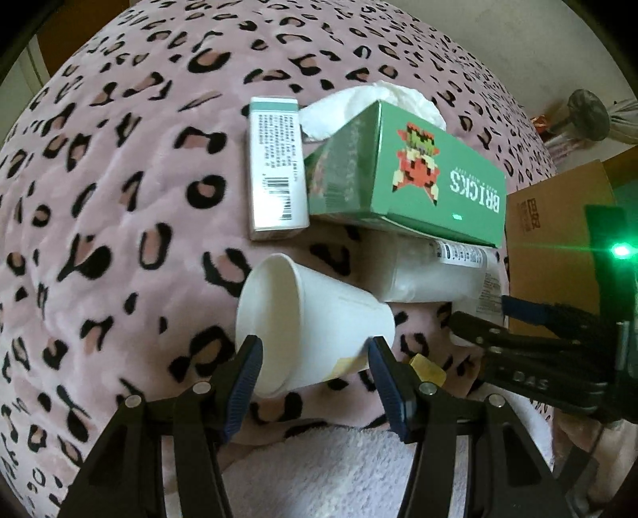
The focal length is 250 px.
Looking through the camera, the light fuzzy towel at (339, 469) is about 0.113m away.
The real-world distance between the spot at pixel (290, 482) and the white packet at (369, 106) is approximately 0.185m.
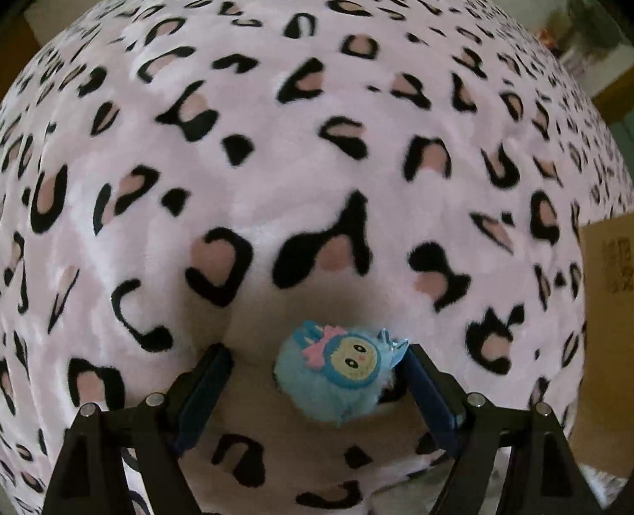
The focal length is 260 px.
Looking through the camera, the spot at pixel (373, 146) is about 0.115m away.
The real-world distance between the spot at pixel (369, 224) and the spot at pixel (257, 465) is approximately 0.121m.
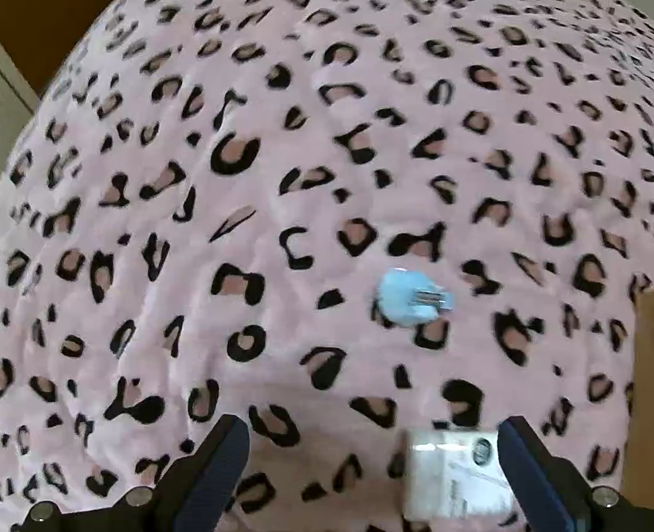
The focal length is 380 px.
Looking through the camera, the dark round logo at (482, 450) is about 0.206m away.
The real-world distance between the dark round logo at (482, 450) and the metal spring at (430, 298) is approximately 0.107m.
